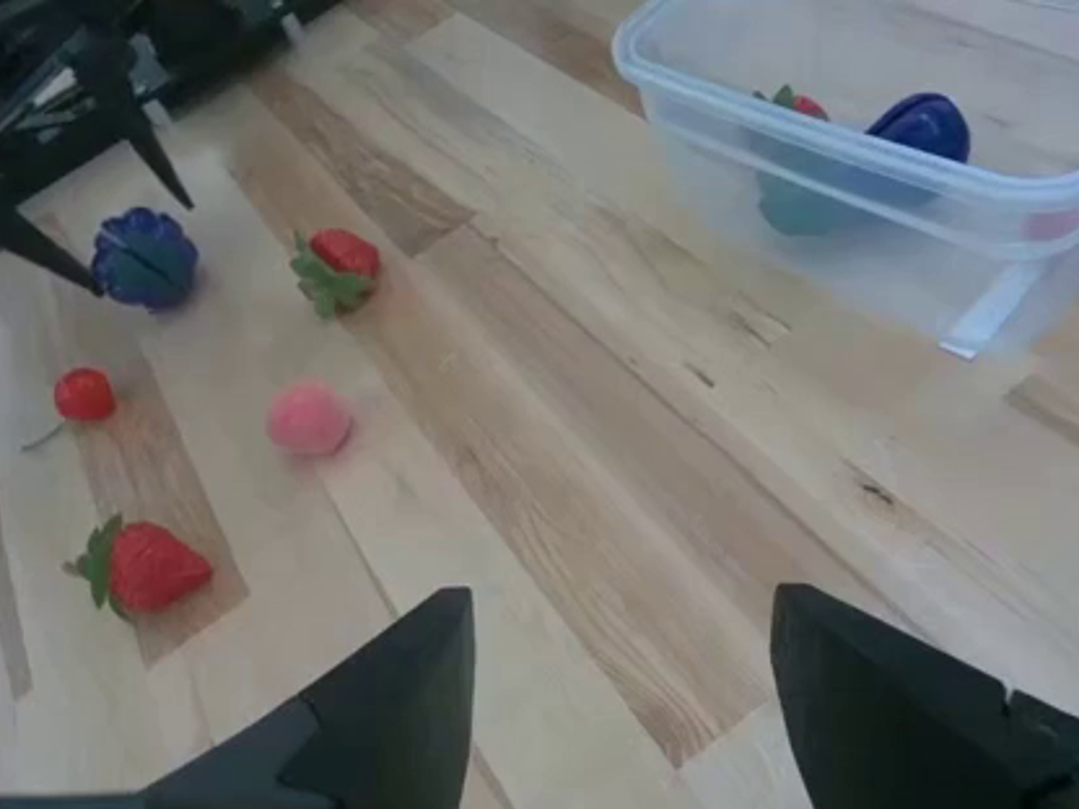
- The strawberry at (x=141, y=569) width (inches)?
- Close to 1.5in.
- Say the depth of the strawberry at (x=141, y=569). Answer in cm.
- Its depth is about 30.7cm.
